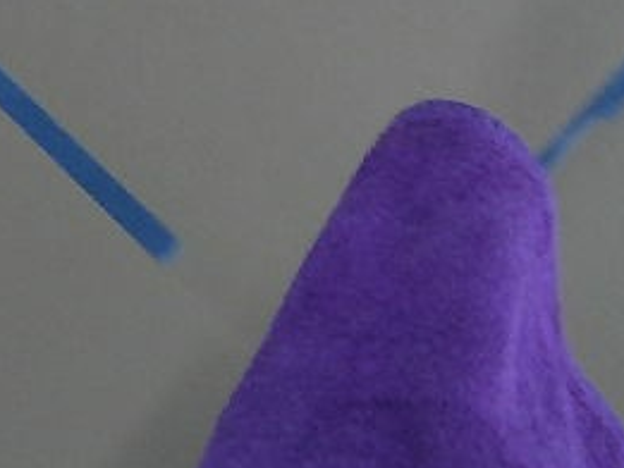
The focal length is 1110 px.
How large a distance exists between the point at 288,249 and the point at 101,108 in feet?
0.267

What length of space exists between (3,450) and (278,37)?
0.164m

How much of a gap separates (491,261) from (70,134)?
0.214m

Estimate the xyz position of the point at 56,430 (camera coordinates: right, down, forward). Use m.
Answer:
(-0.083, 0.064, 0.368)

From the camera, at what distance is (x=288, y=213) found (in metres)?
0.370

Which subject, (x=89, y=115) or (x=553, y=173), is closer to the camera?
(x=553, y=173)

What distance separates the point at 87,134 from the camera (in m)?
0.384

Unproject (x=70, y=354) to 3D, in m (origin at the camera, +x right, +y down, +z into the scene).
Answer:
(-0.079, 0.040, 0.372)

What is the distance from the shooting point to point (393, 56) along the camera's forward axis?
14.74 inches

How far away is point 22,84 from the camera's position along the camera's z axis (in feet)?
1.280

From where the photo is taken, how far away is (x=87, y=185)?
1.250 ft

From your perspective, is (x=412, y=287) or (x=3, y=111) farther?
(x=3, y=111)

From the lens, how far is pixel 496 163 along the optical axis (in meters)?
0.230

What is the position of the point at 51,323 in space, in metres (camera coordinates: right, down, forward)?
(-0.085, 0.030, 0.375)

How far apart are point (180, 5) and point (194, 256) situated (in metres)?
0.088

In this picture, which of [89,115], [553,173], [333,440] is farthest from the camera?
[89,115]

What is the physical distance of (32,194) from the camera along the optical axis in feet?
1.257

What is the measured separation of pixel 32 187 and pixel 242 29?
8.9cm

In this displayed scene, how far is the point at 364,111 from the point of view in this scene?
0.373m

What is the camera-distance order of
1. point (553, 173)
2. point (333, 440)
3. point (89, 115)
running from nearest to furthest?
point (333, 440), point (553, 173), point (89, 115)

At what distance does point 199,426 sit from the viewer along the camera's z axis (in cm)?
36.2

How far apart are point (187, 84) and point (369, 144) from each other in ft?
0.216

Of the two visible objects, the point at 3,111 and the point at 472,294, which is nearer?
the point at 472,294
